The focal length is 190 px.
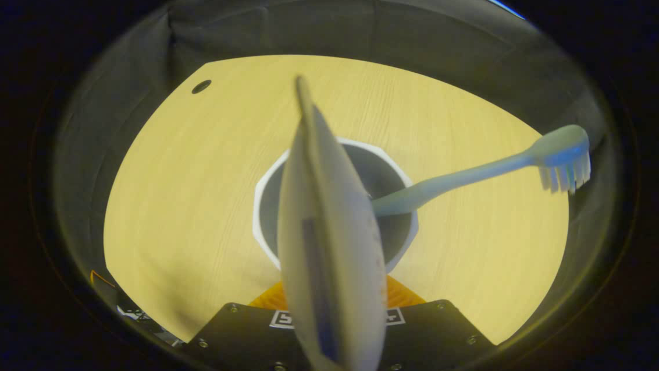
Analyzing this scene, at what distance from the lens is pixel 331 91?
275mm

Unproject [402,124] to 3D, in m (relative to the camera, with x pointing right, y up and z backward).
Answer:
(0.107, 0.102, -0.248)

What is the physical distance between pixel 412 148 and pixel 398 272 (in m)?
0.179

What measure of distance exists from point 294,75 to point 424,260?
1.302 feet

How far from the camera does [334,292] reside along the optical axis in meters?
0.067

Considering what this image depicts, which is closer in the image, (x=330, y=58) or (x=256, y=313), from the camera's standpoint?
(x=256, y=313)

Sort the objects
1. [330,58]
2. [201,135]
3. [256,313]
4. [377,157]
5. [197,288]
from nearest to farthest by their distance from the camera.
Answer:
[256,313], [377,157], [197,288], [201,135], [330,58]

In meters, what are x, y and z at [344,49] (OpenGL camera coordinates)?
(0.034, 0.411, -0.370)

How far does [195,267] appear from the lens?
175 mm

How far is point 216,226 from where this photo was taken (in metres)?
0.196

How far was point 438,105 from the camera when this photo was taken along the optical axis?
0.266 metres

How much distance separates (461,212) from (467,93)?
1.072 ft

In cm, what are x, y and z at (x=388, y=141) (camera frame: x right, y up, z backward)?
(8.0, 6.8, -23.7)

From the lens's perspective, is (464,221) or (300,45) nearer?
(464,221)

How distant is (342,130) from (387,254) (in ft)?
0.662

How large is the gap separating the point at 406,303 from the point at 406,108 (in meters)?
0.296

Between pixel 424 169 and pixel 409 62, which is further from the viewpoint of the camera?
pixel 409 62

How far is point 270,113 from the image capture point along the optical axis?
25.7 cm

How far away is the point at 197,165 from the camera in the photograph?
228 mm

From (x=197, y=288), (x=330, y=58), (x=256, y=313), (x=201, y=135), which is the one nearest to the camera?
(x=256, y=313)

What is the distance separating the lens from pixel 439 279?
16.7cm

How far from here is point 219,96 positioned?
283 mm
